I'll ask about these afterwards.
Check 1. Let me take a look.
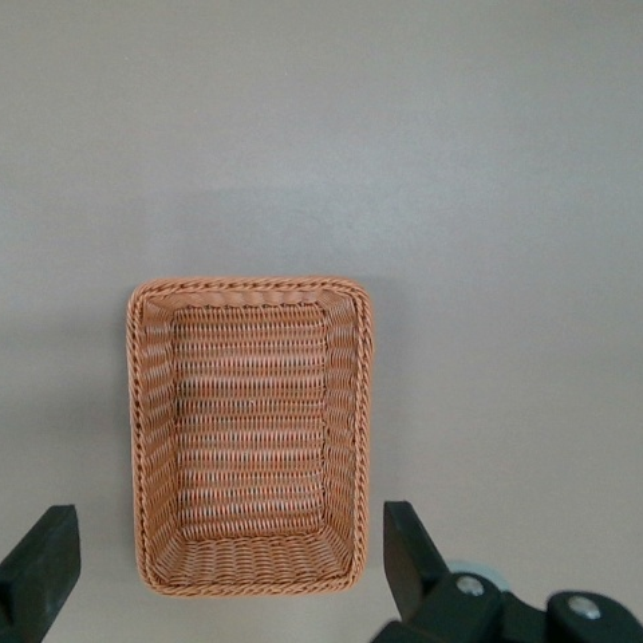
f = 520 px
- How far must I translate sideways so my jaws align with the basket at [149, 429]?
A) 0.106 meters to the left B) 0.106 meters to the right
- A
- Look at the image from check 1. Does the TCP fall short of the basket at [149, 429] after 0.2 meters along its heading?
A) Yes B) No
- A
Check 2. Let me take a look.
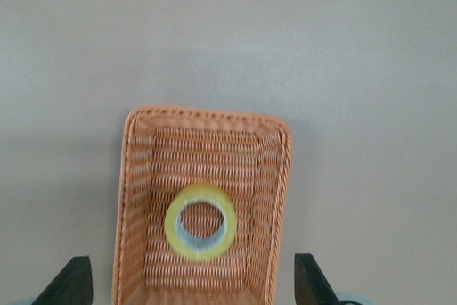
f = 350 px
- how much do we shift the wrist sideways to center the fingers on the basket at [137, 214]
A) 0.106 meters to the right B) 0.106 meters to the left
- B
